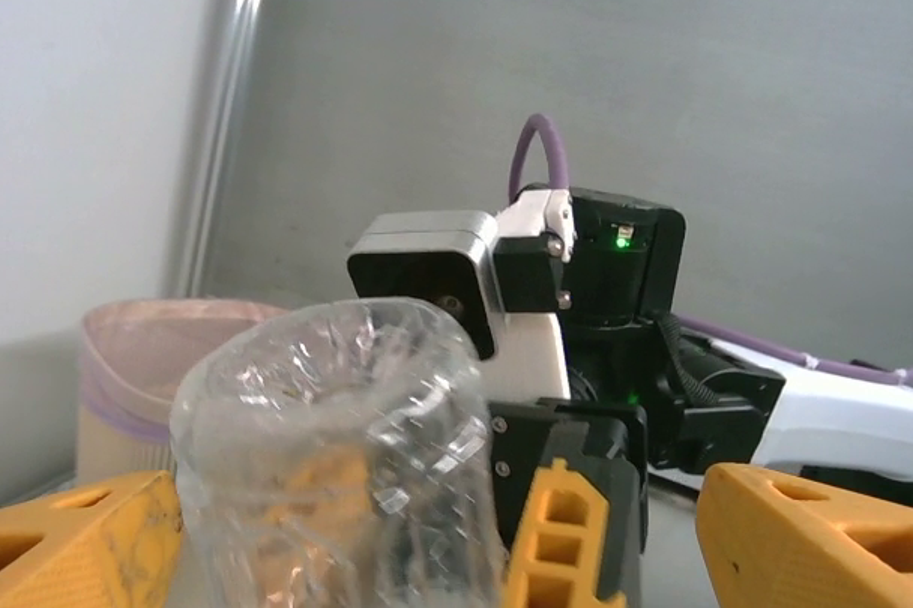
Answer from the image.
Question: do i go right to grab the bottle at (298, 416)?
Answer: no

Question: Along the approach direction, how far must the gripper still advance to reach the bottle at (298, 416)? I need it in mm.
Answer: 6 mm

